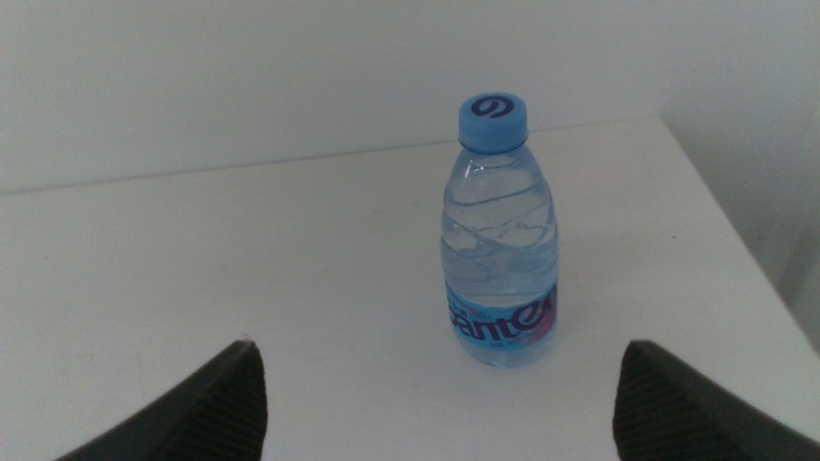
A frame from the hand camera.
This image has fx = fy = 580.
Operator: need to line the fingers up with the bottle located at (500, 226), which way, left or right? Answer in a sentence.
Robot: To grasp the bottle located at (500, 226), the jaws have to slide right.
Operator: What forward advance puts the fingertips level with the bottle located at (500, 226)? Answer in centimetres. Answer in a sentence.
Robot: In the pointing direction, the distance still to close between the jaws and the bottle located at (500, 226) is 16.6 centimetres.
